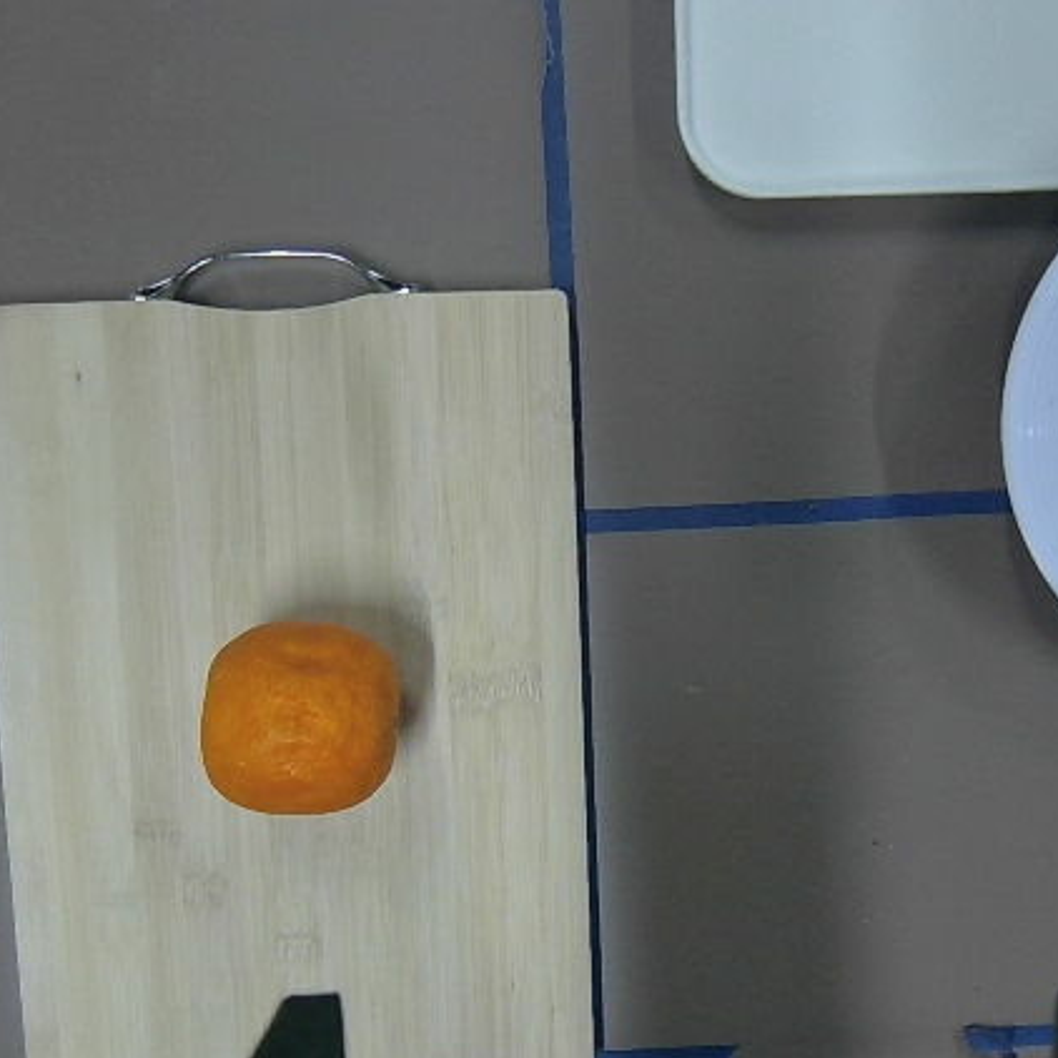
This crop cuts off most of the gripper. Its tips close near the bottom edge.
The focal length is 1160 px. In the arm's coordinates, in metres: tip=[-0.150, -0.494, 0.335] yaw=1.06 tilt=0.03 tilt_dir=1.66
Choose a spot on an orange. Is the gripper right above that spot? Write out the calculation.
Orange: at (297, 718)
Spot straight below the gripper: (610, 670)
Offset right in the picture ≈ -0.117 m
Offset up in the picture ≈ -0.007 m
Picture right, in the arm's axes = (cos(yaw), sin(yaw)) = (cos(1.06), sin(1.06)) = (0.489, 0.872)
Picture up, in the arm's axes = (-sin(yaw), cos(yaw)) = (-0.872, 0.489)
Move = offset right × picture right + offset up × picture up = -0.117 × (0.489, 0.872) + (-0.007) × (-0.872, 0.489) = (-0.051, -0.105) m
Goal = tip + move = (-0.150, -0.494) + (-0.051, -0.105) = (-0.201, -0.599) m
Distance to move = √((-0.051)² + (-0.105)²) = 0.117 m
Lined up (within 0.02 m)? 0.117 ≥ 0.02, so no
